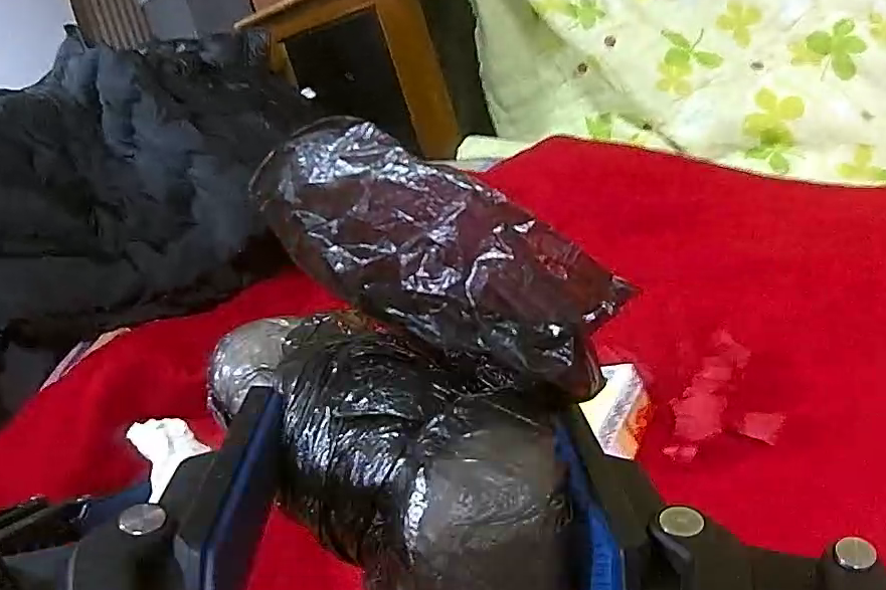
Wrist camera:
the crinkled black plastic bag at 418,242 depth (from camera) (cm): 12
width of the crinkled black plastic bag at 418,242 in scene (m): 0.03
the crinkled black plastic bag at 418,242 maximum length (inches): 3
